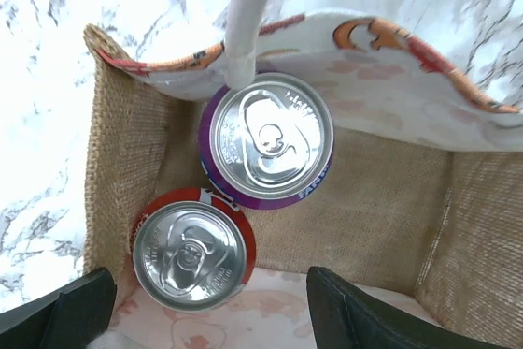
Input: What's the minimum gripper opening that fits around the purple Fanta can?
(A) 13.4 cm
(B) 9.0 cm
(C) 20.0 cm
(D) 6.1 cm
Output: D
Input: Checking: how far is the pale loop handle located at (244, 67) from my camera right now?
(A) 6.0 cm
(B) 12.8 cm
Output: B
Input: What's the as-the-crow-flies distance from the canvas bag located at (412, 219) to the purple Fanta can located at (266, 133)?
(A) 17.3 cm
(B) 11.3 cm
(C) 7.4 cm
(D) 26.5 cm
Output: A
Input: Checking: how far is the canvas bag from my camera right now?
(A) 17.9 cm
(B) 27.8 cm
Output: B
